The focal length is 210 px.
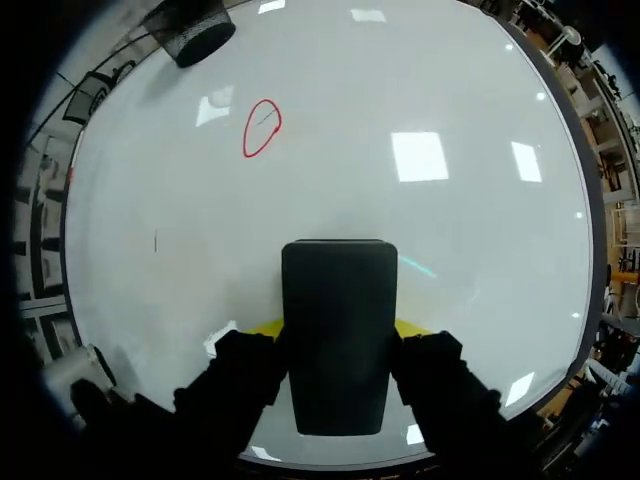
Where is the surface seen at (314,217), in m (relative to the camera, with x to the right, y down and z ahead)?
(-0.011, -0.013, 0.118)

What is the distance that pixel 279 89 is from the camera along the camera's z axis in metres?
0.12

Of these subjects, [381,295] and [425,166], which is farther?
[425,166]

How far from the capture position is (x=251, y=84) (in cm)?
12.3

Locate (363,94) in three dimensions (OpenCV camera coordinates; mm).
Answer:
(20, -99, 118)

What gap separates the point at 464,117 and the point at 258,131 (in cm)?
14.8

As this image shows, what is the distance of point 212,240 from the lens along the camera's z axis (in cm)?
12.1

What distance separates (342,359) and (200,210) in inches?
4.98

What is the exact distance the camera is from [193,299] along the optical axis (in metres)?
0.12

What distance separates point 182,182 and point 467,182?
0.20 m

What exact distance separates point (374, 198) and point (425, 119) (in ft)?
0.23

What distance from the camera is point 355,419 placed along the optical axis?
80 mm

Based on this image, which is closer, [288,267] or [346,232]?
[288,267]

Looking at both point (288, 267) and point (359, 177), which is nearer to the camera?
point (288, 267)

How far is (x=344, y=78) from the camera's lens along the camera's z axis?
119 mm

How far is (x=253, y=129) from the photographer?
121mm

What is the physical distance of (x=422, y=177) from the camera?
4.54 inches

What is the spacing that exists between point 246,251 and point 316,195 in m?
0.05

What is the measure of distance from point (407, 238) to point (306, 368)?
0.09 metres

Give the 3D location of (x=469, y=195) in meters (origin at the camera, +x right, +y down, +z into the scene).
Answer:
(0.087, -0.029, 0.113)

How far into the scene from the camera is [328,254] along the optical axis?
0.08m
